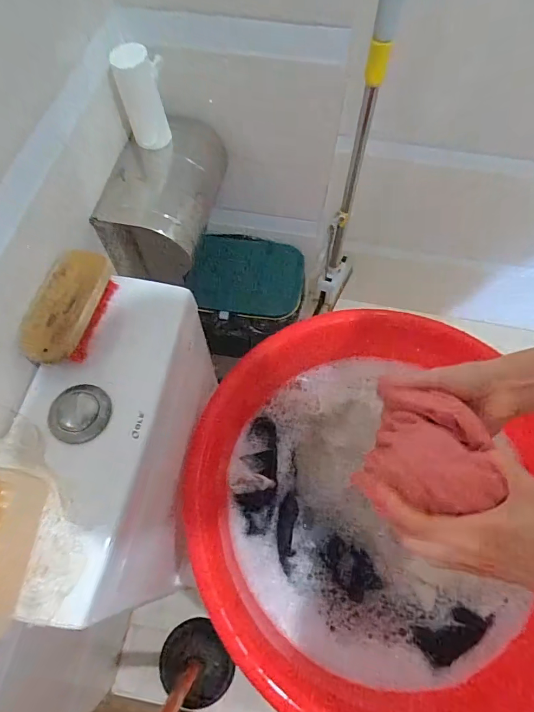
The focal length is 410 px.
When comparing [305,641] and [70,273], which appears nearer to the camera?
[70,273]

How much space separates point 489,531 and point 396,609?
0.34m

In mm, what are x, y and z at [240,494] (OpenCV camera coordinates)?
(-37, 197, 580)

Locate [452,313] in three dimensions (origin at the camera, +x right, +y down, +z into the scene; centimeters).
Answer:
(60.9, -14.0, 134.5)

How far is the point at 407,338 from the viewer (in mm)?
639

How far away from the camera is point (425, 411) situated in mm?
342

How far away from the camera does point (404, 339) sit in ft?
2.10

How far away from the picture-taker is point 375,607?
1.756 ft

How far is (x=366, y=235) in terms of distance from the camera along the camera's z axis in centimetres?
106.3

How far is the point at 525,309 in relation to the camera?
1.25 metres

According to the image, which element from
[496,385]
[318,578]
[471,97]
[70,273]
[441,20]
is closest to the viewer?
[496,385]

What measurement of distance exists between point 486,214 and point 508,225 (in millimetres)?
72

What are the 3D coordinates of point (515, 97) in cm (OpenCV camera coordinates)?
(47.9, -49.9, 79.0)

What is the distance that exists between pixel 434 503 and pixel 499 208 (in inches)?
36.04

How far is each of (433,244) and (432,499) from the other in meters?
0.95

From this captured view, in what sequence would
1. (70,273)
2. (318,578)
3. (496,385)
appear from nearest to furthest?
(496,385)
(70,273)
(318,578)

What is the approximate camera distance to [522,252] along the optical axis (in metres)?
1.06

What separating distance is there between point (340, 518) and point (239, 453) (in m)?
0.17

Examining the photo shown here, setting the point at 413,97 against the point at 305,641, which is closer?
the point at 305,641

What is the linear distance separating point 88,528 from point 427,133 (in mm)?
960

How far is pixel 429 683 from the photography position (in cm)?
49.9

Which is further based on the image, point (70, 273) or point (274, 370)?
point (274, 370)

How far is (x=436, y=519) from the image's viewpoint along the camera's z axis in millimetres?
284
